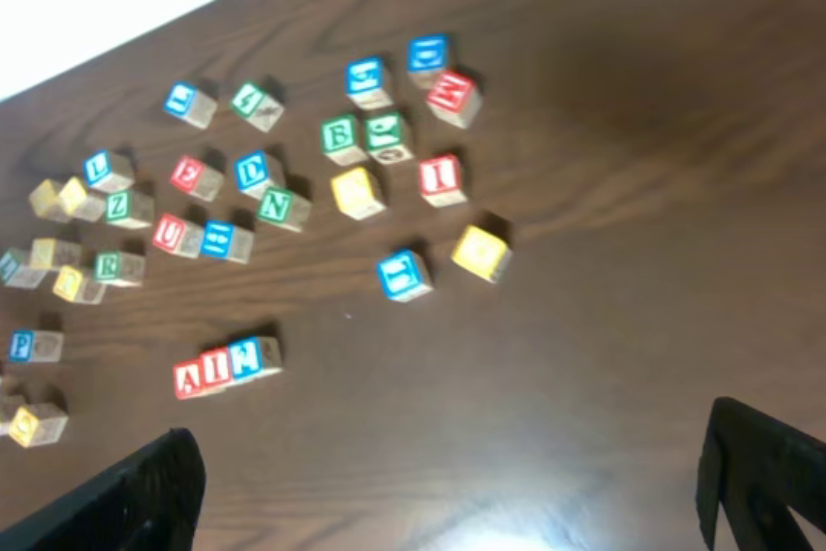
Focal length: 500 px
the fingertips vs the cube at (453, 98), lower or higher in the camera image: lower
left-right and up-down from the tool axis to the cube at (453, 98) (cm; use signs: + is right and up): 1.1, 3.3
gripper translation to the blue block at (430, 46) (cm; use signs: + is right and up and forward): -0.8, 7.2, 38.0
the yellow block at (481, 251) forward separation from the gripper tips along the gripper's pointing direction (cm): 27.5
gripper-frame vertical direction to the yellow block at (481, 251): down
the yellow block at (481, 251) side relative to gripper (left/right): right
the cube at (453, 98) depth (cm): 39.8
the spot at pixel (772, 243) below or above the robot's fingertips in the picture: above
